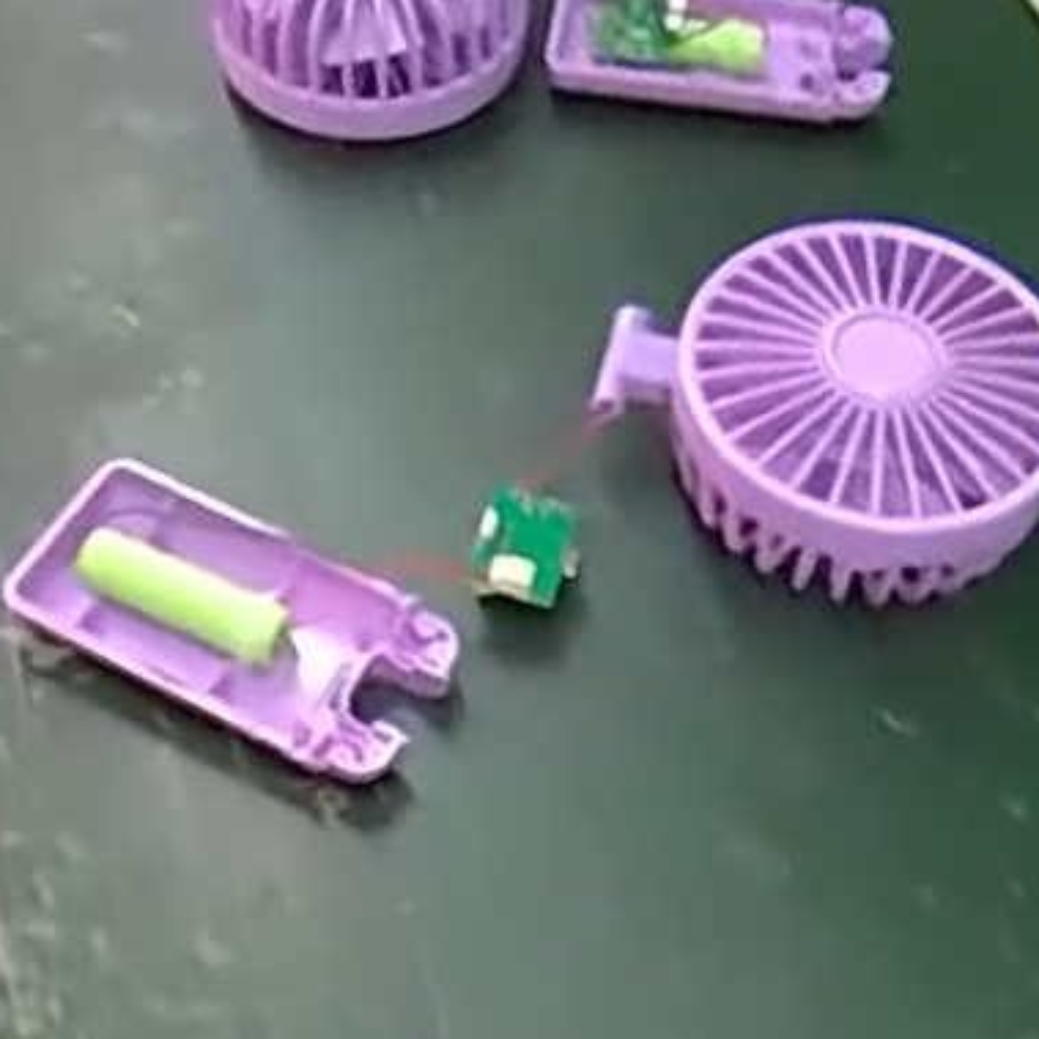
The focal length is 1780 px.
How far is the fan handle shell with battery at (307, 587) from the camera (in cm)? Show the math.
Endpoints: (57, 509), (436, 704)
True span ≈ 9.3 cm
Span in the image = √((436 - 57)² + (704 - 509)²) = 426 px
Depth = focal length × true span / span in the image = 1780 × 9.3 / 426 = 38.9 cm
